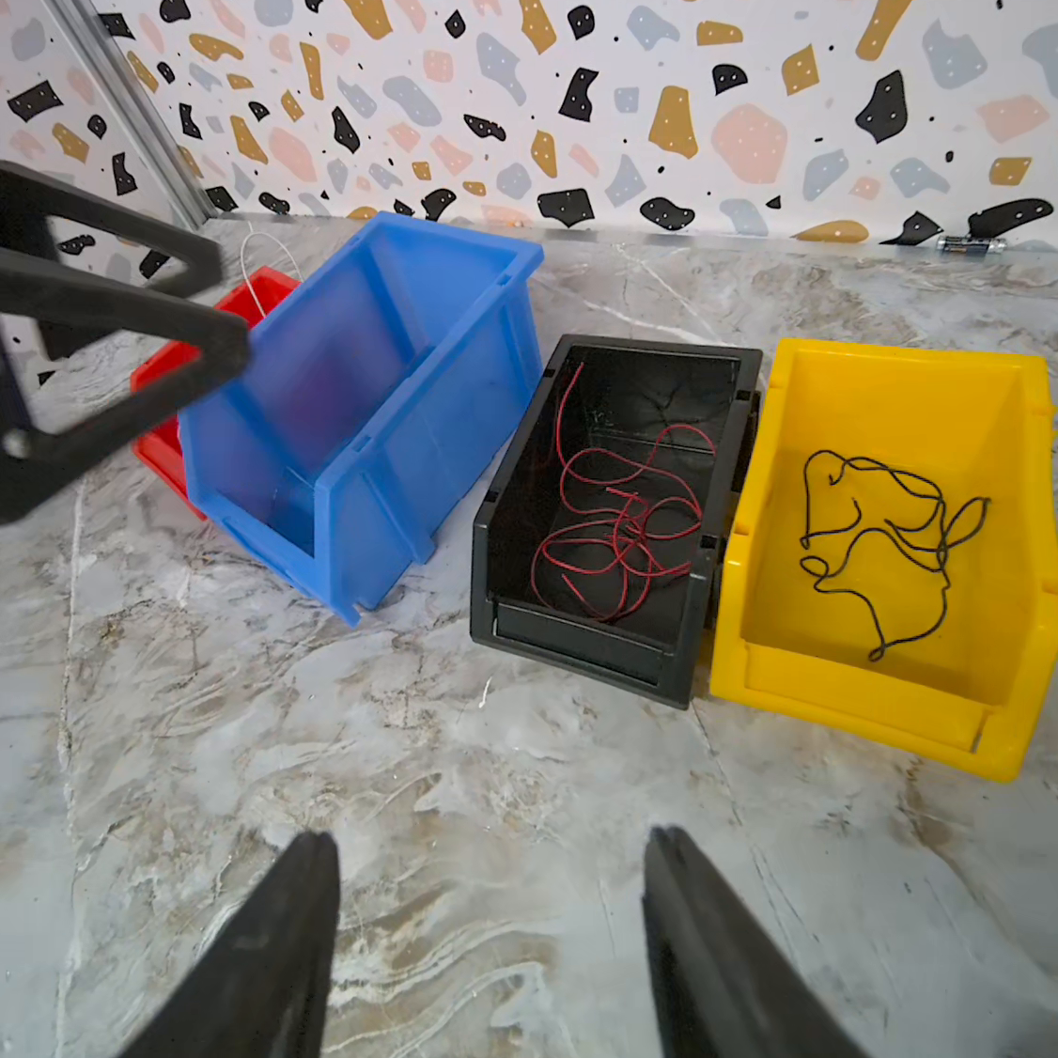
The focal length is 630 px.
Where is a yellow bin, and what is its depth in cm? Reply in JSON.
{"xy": [953, 416], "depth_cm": 33.4}
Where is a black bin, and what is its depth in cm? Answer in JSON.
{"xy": [646, 384], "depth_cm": 39.3}
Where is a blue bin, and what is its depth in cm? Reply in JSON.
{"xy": [327, 502], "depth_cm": 34.1}
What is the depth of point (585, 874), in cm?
29.9
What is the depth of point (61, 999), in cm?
32.8
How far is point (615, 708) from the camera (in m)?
0.339
